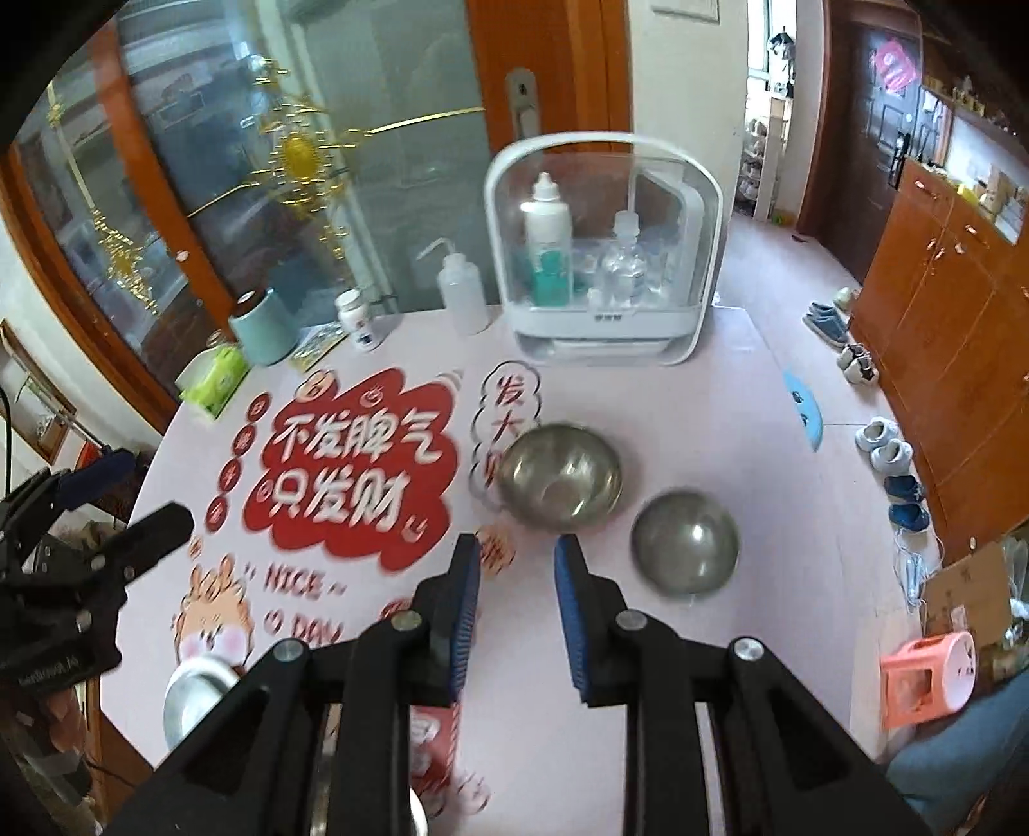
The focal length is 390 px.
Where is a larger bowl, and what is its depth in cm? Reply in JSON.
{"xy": [559, 474], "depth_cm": 40.3}
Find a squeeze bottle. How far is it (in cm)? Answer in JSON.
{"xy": [464, 293], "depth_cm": 54.1}
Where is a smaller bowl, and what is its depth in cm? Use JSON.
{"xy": [683, 542], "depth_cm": 35.1}
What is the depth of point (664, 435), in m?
0.46
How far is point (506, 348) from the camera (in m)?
0.57
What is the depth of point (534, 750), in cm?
28.9
